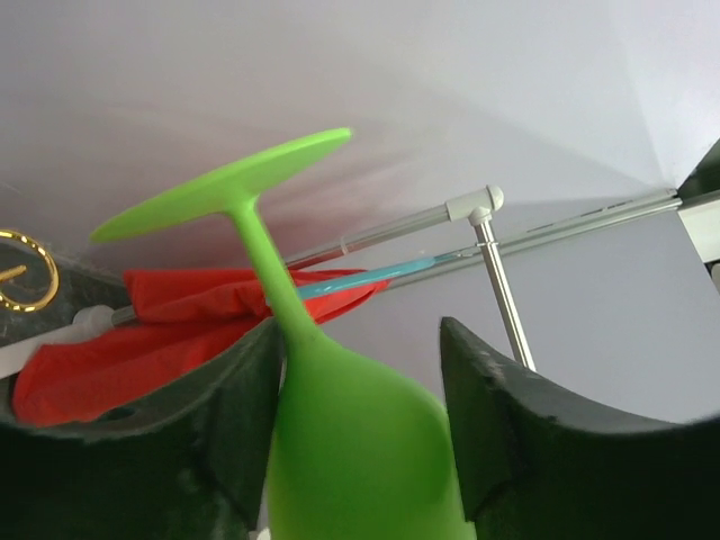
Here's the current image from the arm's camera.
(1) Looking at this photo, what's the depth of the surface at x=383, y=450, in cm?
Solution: The depth is 11 cm.
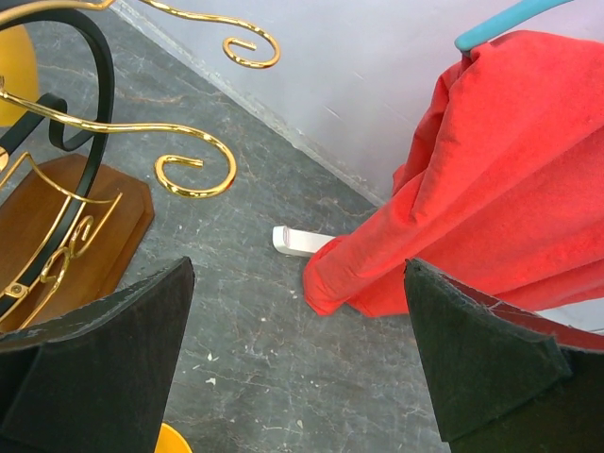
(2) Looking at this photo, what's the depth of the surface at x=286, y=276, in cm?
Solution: The depth is 48 cm.
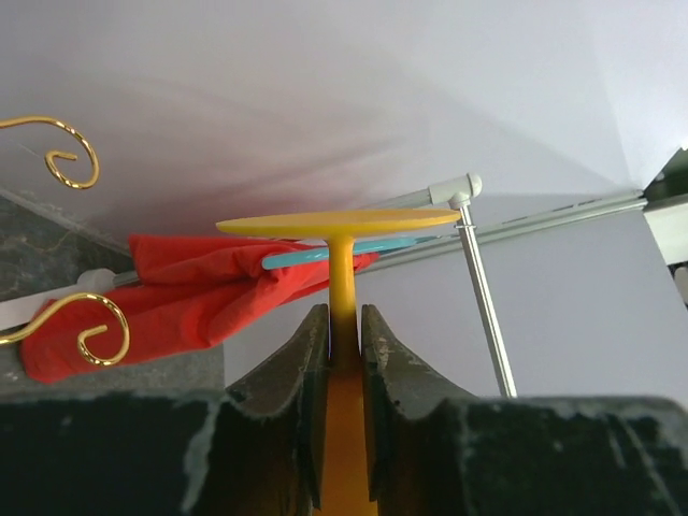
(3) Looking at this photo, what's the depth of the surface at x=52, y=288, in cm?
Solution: The depth is 54 cm.
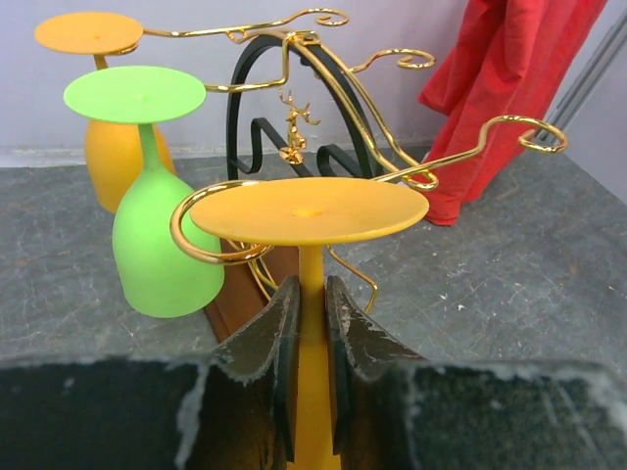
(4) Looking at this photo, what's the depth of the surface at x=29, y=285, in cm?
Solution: The depth is 41 cm.
